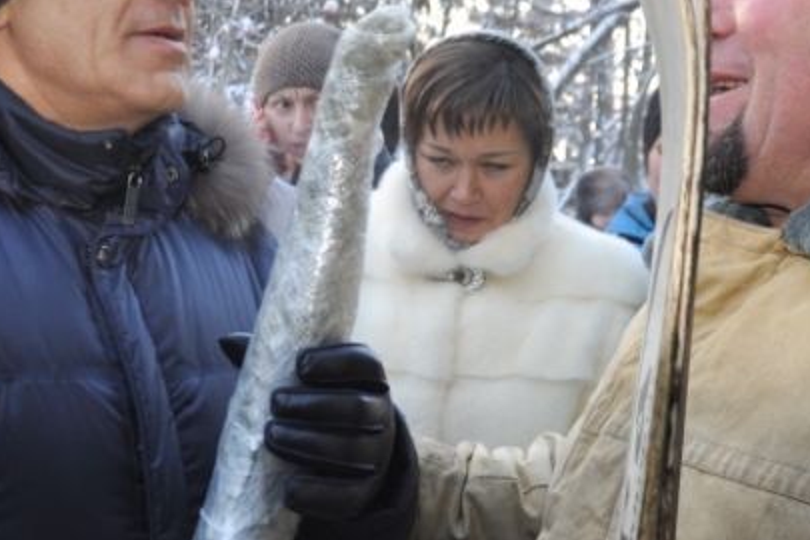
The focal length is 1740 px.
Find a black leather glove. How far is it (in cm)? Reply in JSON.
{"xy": [331, 429], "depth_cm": 137.8}
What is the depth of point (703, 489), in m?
1.336
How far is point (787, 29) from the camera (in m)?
1.425
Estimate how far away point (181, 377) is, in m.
1.514
